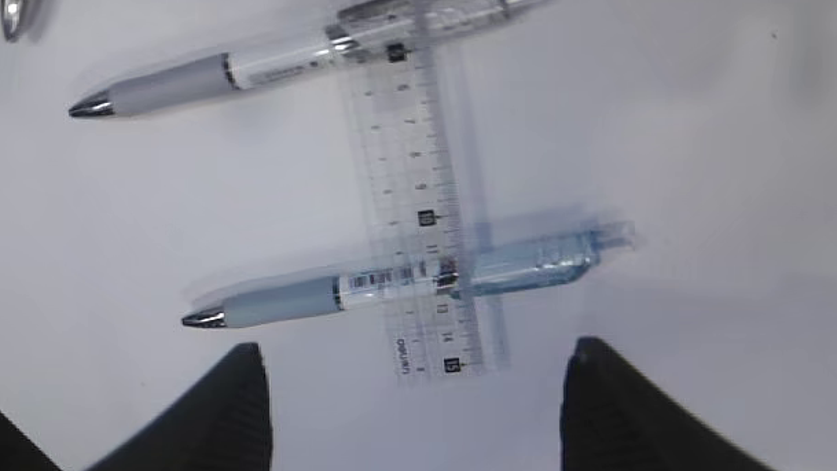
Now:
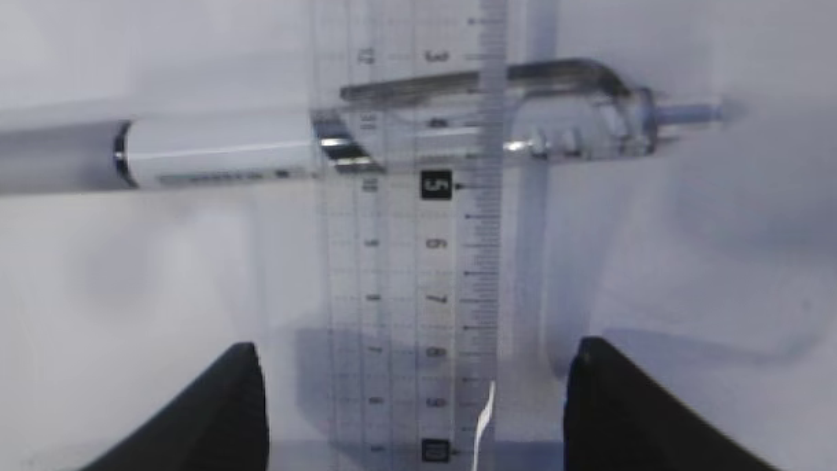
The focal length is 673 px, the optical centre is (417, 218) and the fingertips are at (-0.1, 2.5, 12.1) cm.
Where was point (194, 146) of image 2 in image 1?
[266, 55]
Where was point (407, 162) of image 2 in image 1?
[378, 43]
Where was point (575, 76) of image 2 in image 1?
out of view
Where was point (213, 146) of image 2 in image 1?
[276, 53]
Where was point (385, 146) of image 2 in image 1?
[366, 36]
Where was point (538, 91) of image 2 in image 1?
out of view
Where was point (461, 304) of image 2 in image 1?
[423, 122]
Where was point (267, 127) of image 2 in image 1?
[302, 38]
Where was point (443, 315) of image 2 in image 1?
[414, 130]
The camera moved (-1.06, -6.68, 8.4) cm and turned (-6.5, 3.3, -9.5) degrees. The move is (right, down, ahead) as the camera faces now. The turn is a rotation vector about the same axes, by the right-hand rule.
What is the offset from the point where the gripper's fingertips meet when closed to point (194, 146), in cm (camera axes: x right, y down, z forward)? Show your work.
Match in image 1: (266, 55)
Lens distortion: small
With the camera's turn undone = (266, 55) rotated by (6.5, -3.3, 9.5) degrees = (256, -59)
Parallax in y = -59 - 146 = -205 px
Pixels from centre = -59 - 218 = -277 px
Depth = (focal length * move down - pixels from centre * move ahead) / parallax = (673 * (-6.68) - (-277) * 8.4) / (-205) = (-4495.64 - (-2326.8)) / (-205) = -2168.84 / (-205) = 10.6 cm
Right of the camera = (x - centre x) * depth / focal length = (194 - 417) * 10.6 / 673 = -3.5 cm
Down from the camera = (y - centre y) * depth / focal length = (146 - 218) * 10.6 / 673 = -1.1 cm
From the fingertips = (right, down, depth) - fingertips = (-3.5, -1.1, 10.6) - (-0.1, 2.5, 12.1) = (-3.4, -3.6, -1.5) cm
Between the fingers? no
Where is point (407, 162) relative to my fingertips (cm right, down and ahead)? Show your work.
Match in image 1: (378, 43)
Lens distortion: small
With the camera's turn undone = (378, 43) rotated by (6.5, -3.3, 9.5) degrees = (374, -49)
Parallax in y = -49 - 162 = -211 px
Pixels from centre = -49 - 218 = -267 px
Depth = (focal length * move down - pixels from centre * move ahead) / parallax = (673 * (-6.68) - (-267) * 8.4) / (-211) = (-4495.64 - (-2242.8)) / (-211) = -2252.84 / (-211) = 10.7 cm
Right of the camera = (x - centre x) * depth / focal length = (407 - 417) * 10.7 / 673 = -0.2 cm
Down from the camera = (y - centre y) * depth / focal length = (162 - 218) * 10.7 / 673 = -0.9 cm
From the fingertips = (right, down, depth) - fingertips = (-0.2, -0.9, 10.7) - (-0.1, 2.5, 12.1) = (-0.1, -3.4, -1.4) cm
Between the fingers? no
